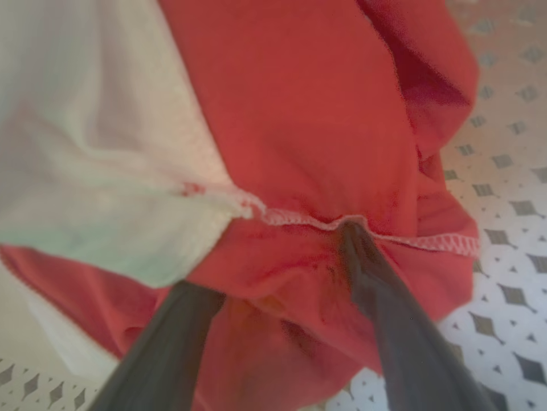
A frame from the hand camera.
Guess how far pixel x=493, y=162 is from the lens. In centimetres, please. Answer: around 17.0 cm
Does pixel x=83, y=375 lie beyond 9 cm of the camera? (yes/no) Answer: yes
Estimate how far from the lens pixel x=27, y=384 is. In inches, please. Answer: around 5.9 in
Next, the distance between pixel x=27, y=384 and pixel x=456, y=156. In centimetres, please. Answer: around 27.4 cm
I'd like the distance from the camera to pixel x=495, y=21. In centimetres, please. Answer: around 13.9 cm
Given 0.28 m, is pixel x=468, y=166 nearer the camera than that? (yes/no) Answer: yes
